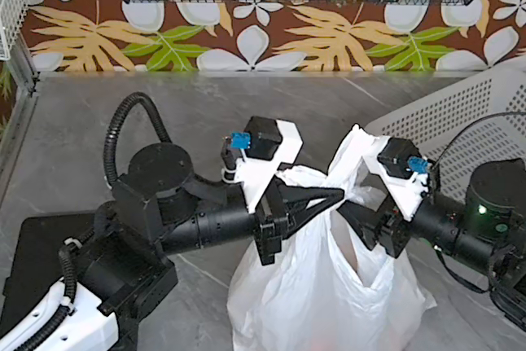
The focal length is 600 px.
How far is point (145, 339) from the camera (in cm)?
89.0
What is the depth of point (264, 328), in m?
0.71
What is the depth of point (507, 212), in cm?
52.8
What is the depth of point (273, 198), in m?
0.59
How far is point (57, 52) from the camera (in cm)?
122.5
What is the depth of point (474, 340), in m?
0.89
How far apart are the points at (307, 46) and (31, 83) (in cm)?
58.3
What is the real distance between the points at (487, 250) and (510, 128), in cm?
59.9
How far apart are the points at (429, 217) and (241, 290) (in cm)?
27.2
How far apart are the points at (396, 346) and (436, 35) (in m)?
0.64
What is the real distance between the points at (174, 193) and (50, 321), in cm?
14.3
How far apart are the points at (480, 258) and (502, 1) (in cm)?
69.1
